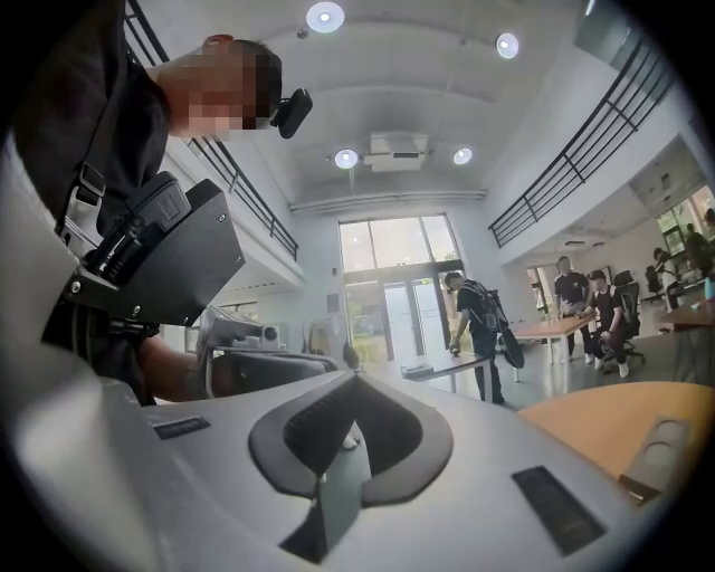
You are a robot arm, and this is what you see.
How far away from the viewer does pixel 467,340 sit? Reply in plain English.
The distance between the lens and pixel 467,340 is 183.5 in.
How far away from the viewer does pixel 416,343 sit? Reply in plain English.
The distance between the lens and pixel 416,343 is 189.7 in.
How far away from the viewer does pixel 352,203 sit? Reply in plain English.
The distance between the lens and pixel 352,203 is 205.4 in.
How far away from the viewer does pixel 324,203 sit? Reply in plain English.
The distance between the lens and pixel 324,203 is 201.9 in.
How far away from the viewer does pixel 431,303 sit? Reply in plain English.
The distance between the lens and pixel 431,303 is 201.5 in.
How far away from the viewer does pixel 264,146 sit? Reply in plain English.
The distance between the lens and pixel 264,146 is 123.3 in.
